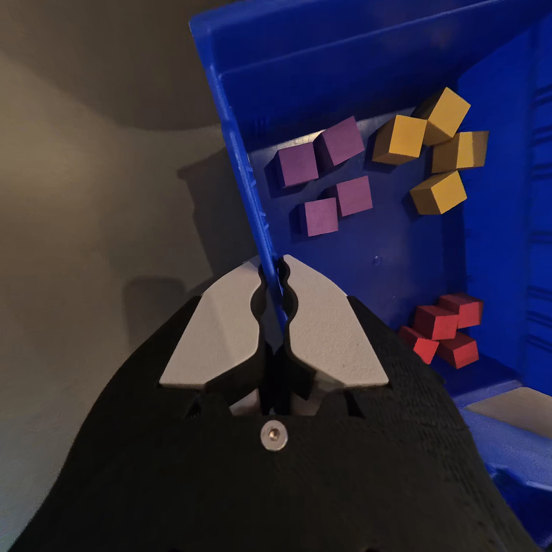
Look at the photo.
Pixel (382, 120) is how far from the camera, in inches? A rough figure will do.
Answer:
Its depth is about 7 inches.
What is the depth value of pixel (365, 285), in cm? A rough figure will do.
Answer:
Depth: 23 centimeters.
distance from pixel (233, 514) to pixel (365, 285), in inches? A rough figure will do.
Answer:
About 8 inches apart.
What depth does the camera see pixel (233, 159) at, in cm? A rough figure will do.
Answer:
That's 10 centimeters.
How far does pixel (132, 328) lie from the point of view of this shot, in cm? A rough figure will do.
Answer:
The camera is 21 centimeters from pixel (132, 328).
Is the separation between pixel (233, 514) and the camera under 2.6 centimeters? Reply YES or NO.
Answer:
NO.
